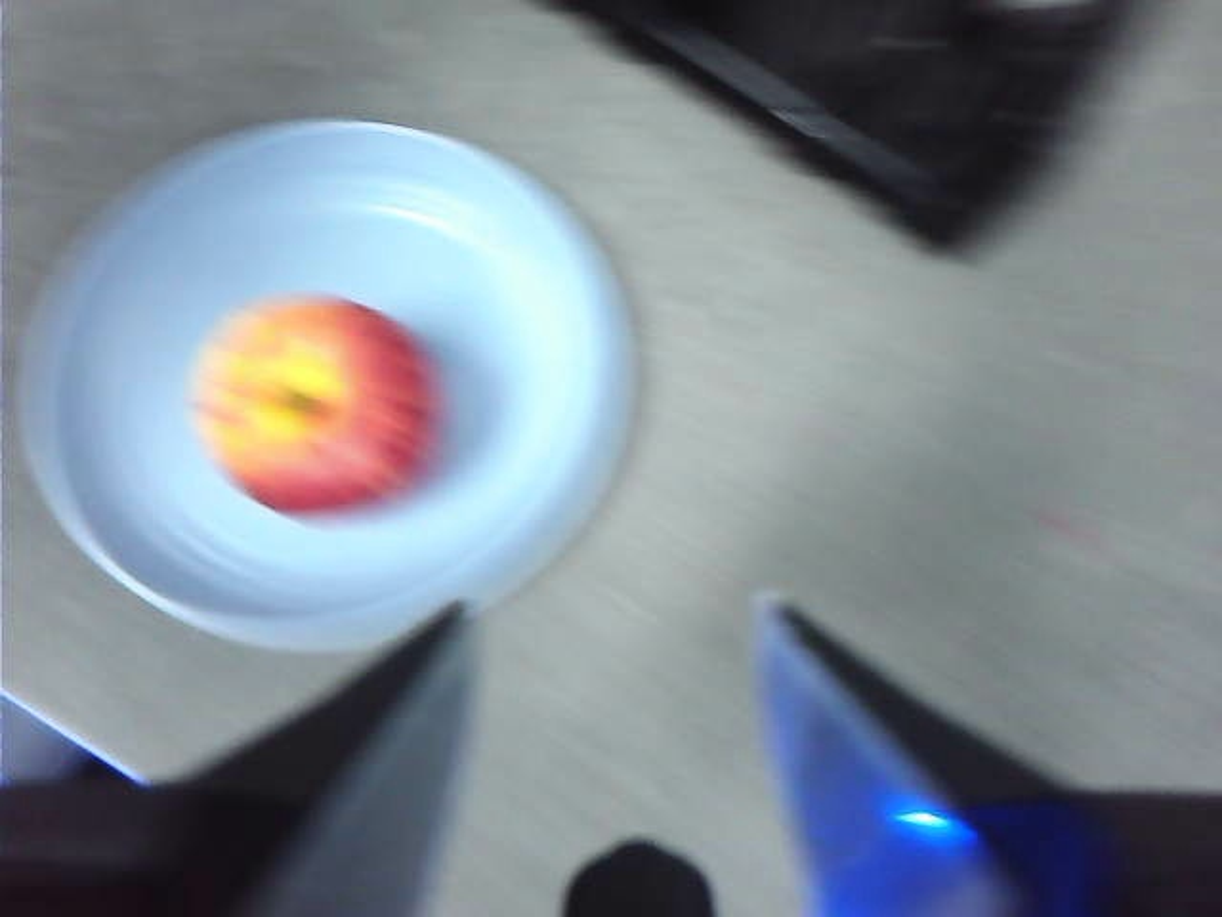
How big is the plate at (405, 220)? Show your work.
Real size ≈ 22.6 cm
Edge pixels: (21, 384), (631, 384)
Apparent size = 631 − 21 = 610 px
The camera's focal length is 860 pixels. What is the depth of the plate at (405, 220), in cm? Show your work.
Depth = focal length × real size / apparent size = 860 × 22.6 / 610 = 31.9 cm
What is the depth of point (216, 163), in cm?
32.5
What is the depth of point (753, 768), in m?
0.310
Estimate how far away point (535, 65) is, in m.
0.379
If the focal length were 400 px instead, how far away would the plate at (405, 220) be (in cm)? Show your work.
Depth = focal length × real size / apparent size = 400 × 22.6 / 610 = 14.8 cm
